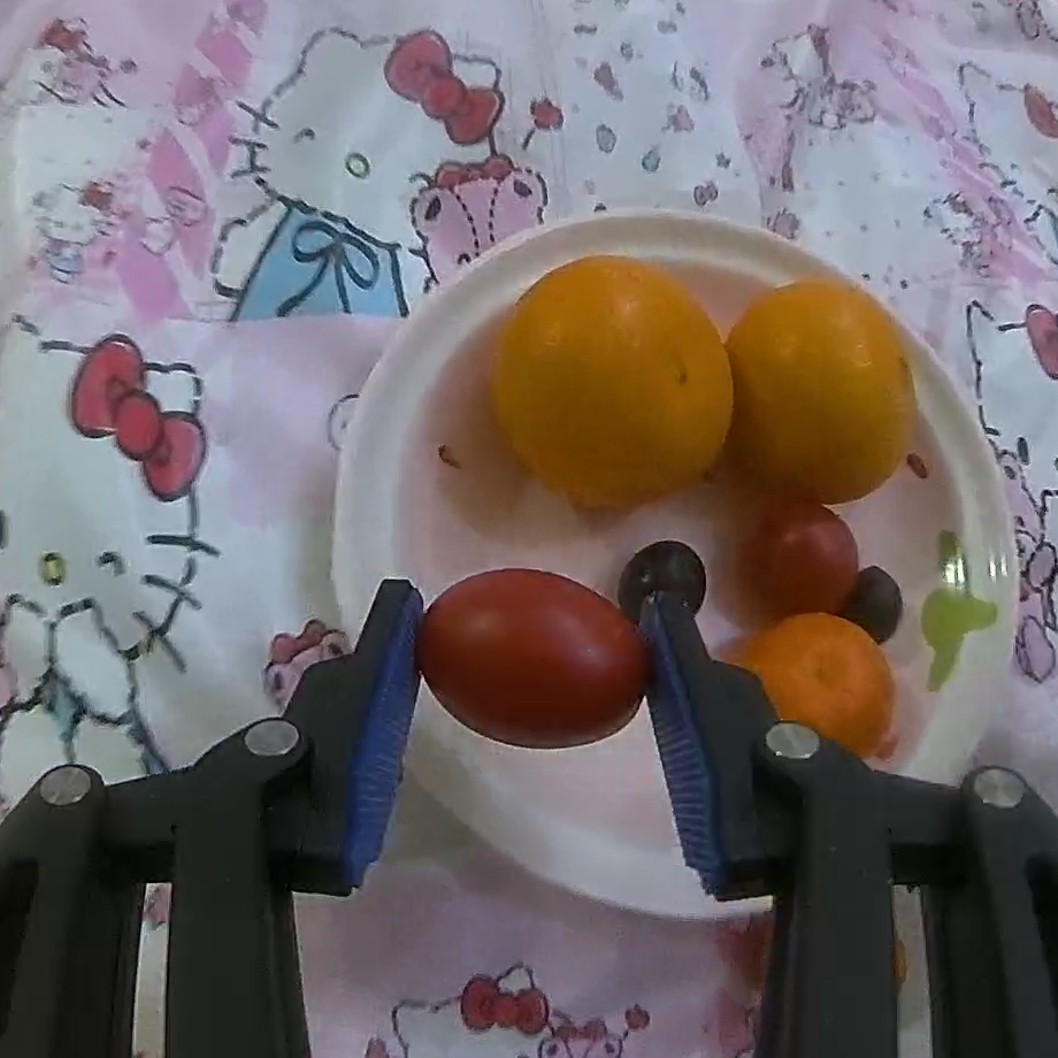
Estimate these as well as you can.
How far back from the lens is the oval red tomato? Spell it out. ten centimetres
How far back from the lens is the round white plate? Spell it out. eighteen centimetres
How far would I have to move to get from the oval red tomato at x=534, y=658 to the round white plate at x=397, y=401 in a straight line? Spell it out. nine centimetres
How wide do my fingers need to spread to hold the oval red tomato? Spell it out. four centimetres
